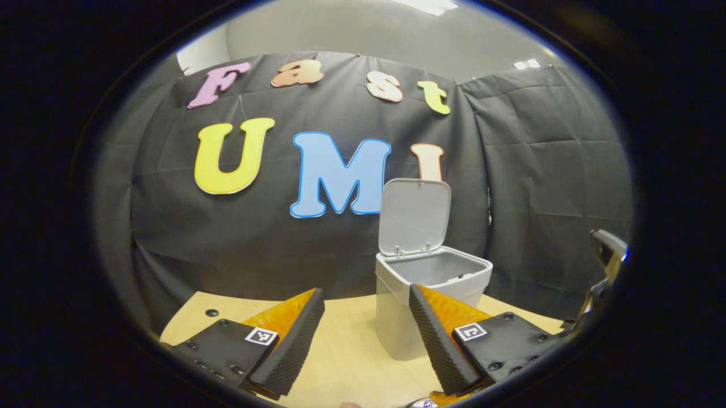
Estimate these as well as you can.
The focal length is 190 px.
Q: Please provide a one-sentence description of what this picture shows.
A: A fisheye view shows a two-fingered gripper in front of an open bin on a light wooden surface, with a black cloth backdrop bearing colourful letters behind it.
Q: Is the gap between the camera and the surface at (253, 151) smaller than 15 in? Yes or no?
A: no
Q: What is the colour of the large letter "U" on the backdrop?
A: Yellow
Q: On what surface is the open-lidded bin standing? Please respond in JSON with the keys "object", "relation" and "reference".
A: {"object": "open-lidded bin", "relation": "on", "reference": "light wooden surface"}
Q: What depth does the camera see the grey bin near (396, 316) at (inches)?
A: 13.2
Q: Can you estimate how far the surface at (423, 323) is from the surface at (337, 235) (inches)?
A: 24.1
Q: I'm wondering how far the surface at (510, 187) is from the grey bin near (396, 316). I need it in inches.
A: 40.0
